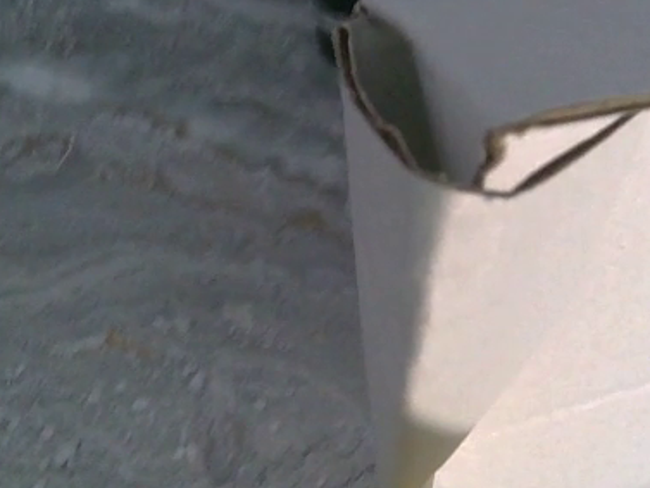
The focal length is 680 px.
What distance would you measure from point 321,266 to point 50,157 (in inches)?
3.58

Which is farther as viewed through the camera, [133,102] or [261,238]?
[133,102]

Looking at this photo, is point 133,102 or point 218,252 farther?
point 133,102

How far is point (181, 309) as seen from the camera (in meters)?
0.19

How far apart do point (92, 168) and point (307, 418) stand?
102mm

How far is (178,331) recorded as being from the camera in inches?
7.49

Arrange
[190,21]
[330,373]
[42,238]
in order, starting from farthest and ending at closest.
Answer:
1. [190,21]
2. [42,238]
3. [330,373]

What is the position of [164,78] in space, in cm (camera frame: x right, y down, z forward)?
(-5.1, -5.3, 22.6)

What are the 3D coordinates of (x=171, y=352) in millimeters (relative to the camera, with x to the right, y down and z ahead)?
(-42, 30, 188)

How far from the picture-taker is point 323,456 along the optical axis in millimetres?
173

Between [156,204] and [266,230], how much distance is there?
3.4 centimetres

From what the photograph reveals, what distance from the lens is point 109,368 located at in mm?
188

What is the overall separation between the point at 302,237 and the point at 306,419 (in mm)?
53

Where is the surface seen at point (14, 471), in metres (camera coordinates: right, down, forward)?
(-0.080, 0.059, 0.178)

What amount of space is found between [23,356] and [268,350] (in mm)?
67

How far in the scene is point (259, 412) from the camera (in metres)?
0.18

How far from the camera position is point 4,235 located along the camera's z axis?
0.21 m

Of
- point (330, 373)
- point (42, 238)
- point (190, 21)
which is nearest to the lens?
point (330, 373)

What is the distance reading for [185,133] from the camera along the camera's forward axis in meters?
0.22

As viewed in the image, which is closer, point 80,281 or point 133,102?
point 80,281

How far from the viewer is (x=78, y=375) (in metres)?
0.19

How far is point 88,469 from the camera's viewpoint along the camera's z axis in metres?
0.18

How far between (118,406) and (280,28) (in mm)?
130
